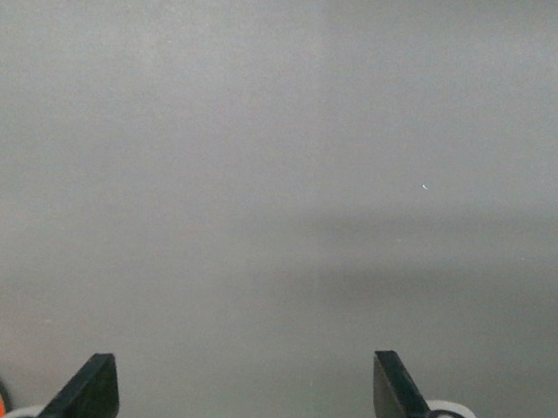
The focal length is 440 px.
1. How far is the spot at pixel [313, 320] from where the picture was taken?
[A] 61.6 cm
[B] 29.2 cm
A
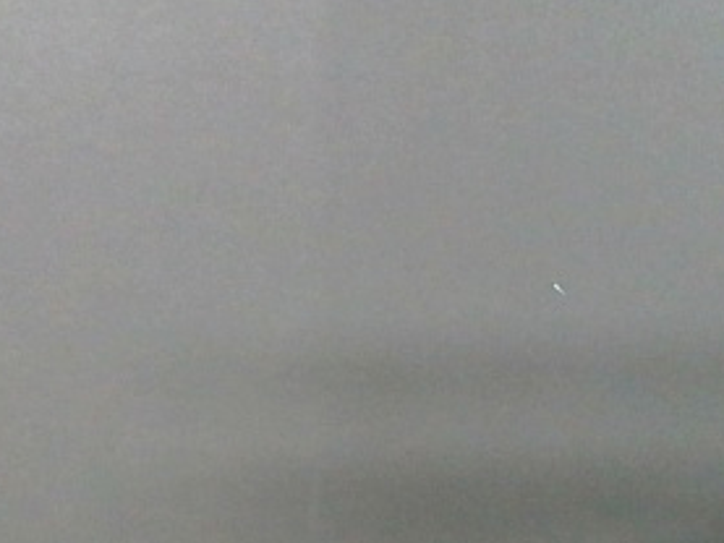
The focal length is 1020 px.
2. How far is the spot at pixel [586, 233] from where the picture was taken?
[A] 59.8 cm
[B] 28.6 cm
A
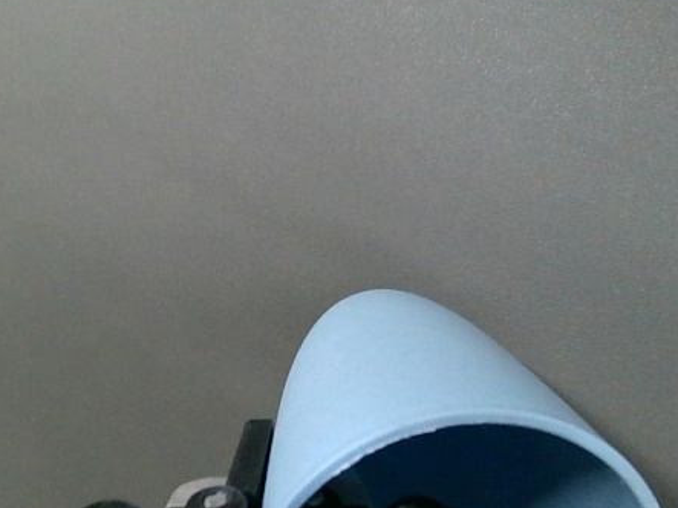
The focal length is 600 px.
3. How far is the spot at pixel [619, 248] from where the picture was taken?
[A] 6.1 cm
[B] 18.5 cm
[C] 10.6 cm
B
